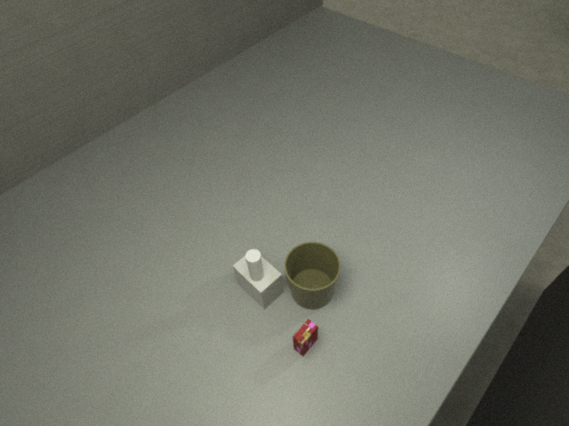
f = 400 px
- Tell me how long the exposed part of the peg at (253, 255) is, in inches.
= 2.5
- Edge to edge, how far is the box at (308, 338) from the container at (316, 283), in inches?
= 1.5
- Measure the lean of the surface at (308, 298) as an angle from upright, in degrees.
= 5
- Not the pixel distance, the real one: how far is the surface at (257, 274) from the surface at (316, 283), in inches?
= 5.3
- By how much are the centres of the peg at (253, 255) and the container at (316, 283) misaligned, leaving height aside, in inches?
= 3.8
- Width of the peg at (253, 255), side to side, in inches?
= 1.0
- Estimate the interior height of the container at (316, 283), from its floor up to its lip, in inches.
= 3.2
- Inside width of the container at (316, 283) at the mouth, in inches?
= 3.6
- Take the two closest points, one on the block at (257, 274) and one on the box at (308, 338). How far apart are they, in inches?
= 3.4
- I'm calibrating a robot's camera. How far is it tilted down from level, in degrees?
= 52
